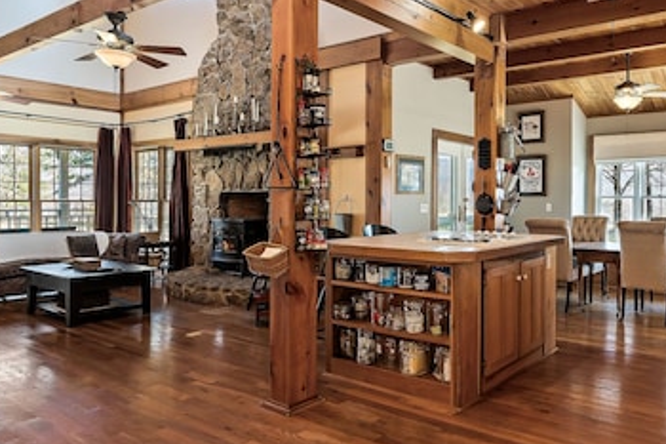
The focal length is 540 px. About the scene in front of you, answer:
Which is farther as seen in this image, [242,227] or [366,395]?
[242,227]

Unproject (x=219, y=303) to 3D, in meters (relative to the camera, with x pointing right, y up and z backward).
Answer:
(-1.19, -0.90, -6.43)

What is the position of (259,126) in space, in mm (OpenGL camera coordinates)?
(-856, 1210, -6943)

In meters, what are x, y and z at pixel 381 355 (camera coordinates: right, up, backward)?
(0.34, -0.85, -3.53)

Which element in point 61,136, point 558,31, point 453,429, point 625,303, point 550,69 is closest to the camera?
point 453,429

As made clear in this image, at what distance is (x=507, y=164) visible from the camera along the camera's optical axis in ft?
15.2

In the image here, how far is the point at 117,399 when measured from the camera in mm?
3606

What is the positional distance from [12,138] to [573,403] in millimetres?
9082

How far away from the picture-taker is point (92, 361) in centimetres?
445

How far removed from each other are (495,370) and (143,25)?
869 centimetres

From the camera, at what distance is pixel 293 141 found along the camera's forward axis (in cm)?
313

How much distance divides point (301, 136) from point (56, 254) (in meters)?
5.84

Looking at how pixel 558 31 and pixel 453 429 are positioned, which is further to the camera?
pixel 558 31

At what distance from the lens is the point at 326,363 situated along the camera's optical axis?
391 centimetres

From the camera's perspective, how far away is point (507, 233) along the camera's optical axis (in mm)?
4238

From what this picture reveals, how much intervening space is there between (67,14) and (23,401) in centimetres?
390

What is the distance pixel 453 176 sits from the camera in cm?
747

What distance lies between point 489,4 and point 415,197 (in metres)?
2.66

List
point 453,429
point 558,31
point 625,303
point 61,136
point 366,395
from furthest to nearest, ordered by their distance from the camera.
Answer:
point 61,136 → point 625,303 → point 558,31 → point 366,395 → point 453,429

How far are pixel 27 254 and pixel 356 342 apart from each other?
5.66 metres

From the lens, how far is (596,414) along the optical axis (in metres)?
2.87

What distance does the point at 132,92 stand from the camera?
9937mm

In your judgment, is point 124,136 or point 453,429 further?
point 124,136
